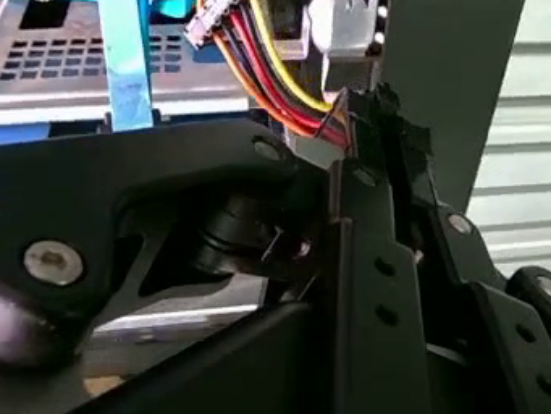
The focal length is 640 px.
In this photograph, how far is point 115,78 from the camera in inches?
5.08

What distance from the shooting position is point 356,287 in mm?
85

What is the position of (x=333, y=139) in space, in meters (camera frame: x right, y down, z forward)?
(0.014, -0.016, 0.150)

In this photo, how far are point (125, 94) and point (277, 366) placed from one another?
72mm

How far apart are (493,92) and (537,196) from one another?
0.32 meters

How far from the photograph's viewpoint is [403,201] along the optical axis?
12.8 cm

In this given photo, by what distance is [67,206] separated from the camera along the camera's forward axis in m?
0.08

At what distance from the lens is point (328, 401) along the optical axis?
0.07m

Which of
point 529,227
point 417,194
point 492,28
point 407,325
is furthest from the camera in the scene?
point 529,227

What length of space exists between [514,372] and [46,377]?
2.27 inches

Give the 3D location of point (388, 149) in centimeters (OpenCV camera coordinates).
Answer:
(2.6, -1.3, 14.5)

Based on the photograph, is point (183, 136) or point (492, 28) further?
point (492, 28)

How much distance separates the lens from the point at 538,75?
0.38 m

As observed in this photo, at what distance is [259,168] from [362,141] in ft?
0.12

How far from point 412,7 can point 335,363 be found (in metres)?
0.11

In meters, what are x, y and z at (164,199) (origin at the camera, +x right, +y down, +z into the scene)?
(-0.016, -0.001, 0.095)

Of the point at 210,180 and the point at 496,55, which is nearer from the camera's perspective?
the point at 210,180

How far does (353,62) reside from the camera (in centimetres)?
16.8

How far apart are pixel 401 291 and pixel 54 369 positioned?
4.5 cm

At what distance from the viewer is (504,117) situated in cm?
40.4

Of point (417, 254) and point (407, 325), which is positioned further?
point (417, 254)

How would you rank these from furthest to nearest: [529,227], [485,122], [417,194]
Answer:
[529,227]
[485,122]
[417,194]

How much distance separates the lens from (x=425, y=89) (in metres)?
0.17
